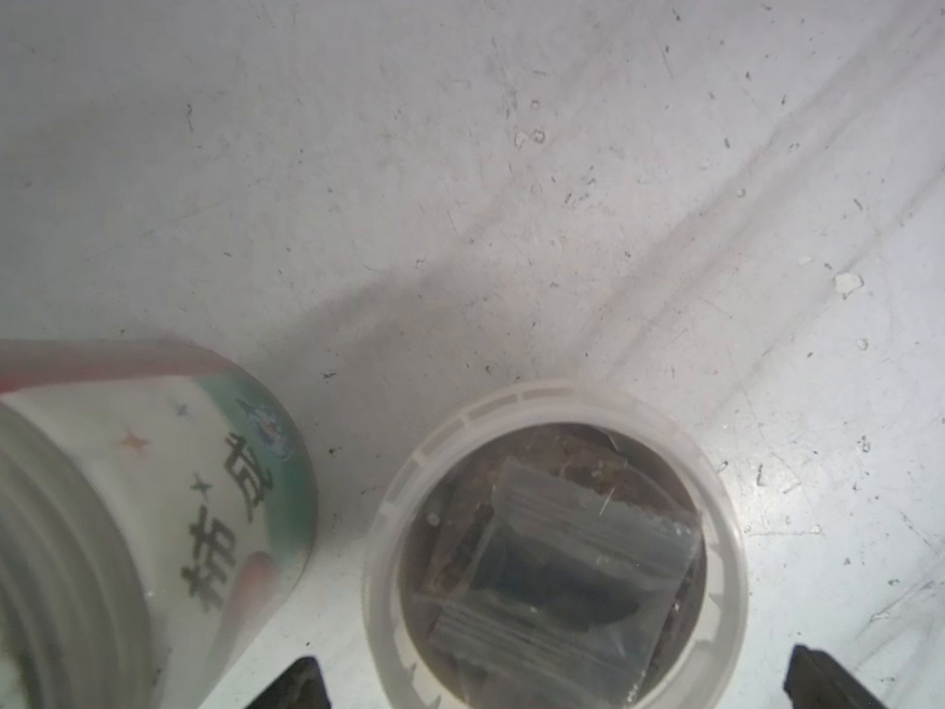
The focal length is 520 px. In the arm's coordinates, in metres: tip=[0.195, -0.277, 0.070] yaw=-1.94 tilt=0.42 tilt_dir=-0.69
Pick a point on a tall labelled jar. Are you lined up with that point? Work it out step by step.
Tall labelled jar: pixel (25, 557)
Where the gripper would land: (522, 553)
Offset right in the image ≈ -0.065 m
Offset up in the image ≈ 0.035 m
Image right, in the arm's axes = (cos(yaw), sin(yaw)) = (cos(-1.94), sin(-1.94)) = (-0.361, -0.933)
Image up, in the arm's axes = (-sin(yaw), cos(yaw)) = (0.933, -0.361)
Move = offset right × image right + offset up × image up = -0.065 × (-0.361, -0.933) + 0.035 × (0.933, -0.361) = (0.056, 0.048) m
Goal = tip + move = (0.195, -0.277) + (0.056, 0.048) = (0.251, -0.229) m
Length of the move = √(0.056² + 0.048²) = 0.074 m
Lined up (within 0.02 m)? 0.074 ≥ 0.02, so no
